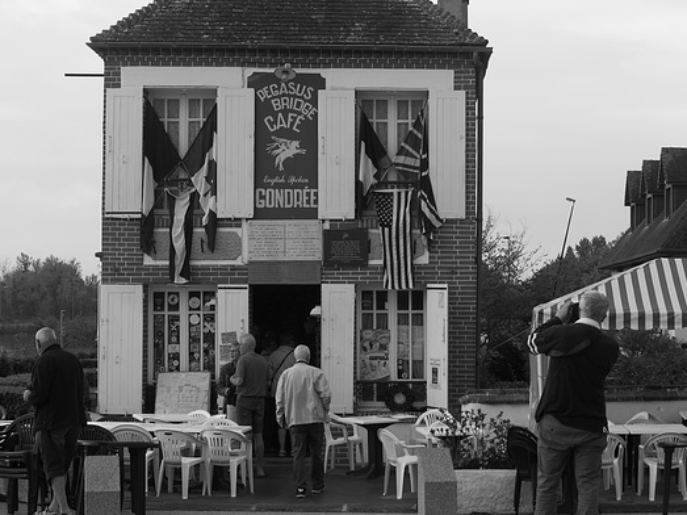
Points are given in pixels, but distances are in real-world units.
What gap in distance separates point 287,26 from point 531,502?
28.7 ft

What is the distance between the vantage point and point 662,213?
41186 mm

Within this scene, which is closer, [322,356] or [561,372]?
[561,372]

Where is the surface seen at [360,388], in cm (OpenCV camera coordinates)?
(25, 190, 1964)

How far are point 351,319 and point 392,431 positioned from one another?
318cm

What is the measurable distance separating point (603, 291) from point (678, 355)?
876cm

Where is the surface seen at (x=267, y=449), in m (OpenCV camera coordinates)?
(-1.07, 2.69, 18.94)

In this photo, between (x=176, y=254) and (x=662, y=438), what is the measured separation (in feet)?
25.4

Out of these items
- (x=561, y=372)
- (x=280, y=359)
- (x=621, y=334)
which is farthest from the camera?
(x=621, y=334)

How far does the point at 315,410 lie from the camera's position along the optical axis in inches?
591

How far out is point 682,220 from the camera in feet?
121

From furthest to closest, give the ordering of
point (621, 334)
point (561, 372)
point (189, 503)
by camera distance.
point (621, 334) → point (189, 503) → point (561, 372)

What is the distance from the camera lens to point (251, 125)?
19317 mm

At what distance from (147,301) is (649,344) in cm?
950

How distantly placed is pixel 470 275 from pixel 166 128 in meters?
4.89

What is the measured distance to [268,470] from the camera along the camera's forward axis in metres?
17.3

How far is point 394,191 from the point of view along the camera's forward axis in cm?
1938

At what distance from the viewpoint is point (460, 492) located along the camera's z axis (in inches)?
542

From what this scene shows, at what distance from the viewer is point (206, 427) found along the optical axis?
49.2 ft

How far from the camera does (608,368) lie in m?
9.84

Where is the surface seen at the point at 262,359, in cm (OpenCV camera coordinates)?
(-97, 121, 1611)

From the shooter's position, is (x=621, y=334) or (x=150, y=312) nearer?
(x=150, y=312)

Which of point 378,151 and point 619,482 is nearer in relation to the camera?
point 619,482
